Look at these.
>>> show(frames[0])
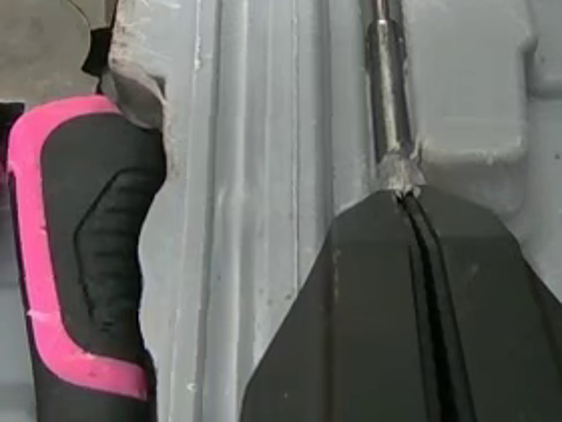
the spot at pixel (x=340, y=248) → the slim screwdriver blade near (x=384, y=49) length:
49 mm
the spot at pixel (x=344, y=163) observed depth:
113 mm
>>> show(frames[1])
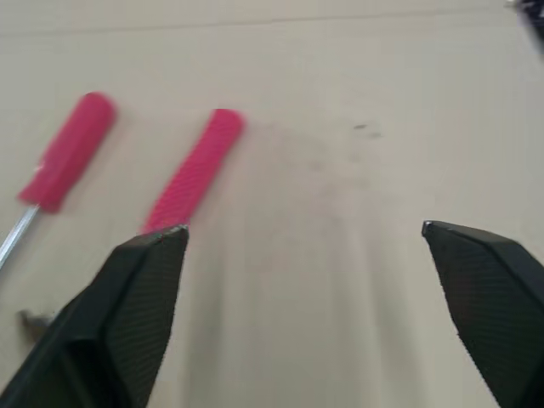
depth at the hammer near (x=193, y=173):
186 mm
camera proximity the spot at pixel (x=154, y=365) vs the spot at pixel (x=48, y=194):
the spot at pixel (x=154, y=365)
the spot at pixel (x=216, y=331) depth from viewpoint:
156 mm
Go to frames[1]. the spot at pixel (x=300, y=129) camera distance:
215 mm
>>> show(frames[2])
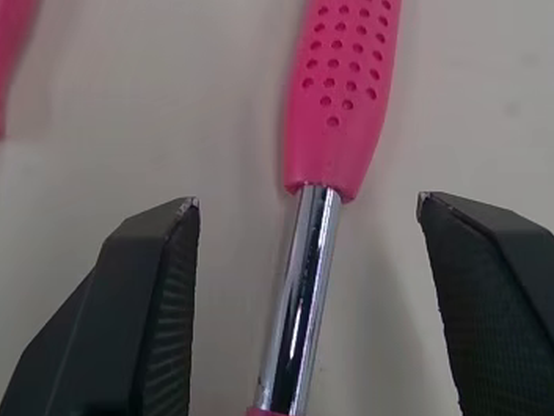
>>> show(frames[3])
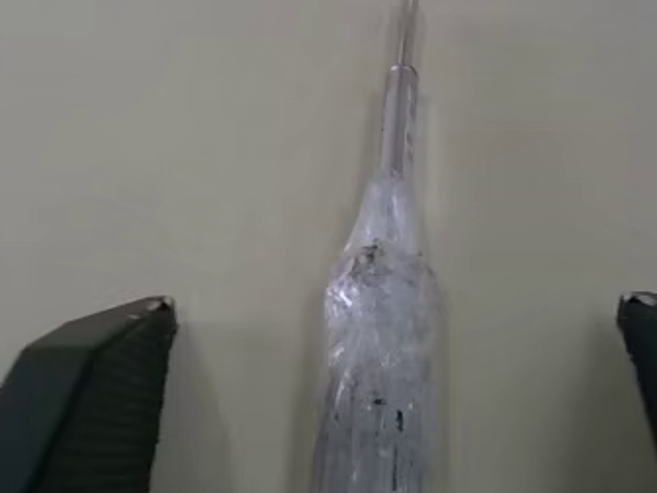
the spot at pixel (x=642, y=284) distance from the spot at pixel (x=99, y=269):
78 mm
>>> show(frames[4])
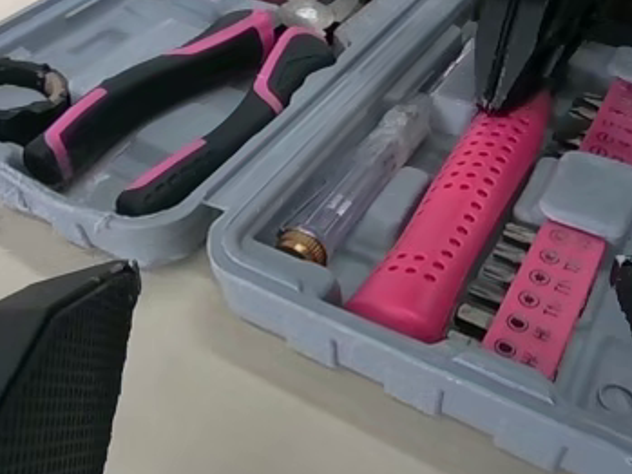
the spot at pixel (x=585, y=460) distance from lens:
136 mm
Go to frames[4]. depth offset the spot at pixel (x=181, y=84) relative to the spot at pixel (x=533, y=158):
32 mm
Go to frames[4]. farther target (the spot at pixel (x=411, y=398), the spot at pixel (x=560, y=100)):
the spot at pixel (x=560, y=100)
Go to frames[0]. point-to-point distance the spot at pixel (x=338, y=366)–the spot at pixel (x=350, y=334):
4 mm
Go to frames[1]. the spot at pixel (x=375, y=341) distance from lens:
150 mm
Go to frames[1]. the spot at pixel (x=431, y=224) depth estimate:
96 mm
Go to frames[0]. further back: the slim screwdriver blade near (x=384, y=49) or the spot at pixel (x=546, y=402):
the slim screwdriver blade near (x=384, y=49)
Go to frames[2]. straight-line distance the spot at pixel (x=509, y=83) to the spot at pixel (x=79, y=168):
99 mm
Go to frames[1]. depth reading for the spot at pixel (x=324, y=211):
185 mm
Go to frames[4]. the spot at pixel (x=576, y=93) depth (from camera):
229 mm
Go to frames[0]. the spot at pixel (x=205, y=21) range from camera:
125 mm
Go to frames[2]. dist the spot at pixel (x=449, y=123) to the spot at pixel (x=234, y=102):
48 mm
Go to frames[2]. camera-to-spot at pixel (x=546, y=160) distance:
136 mm
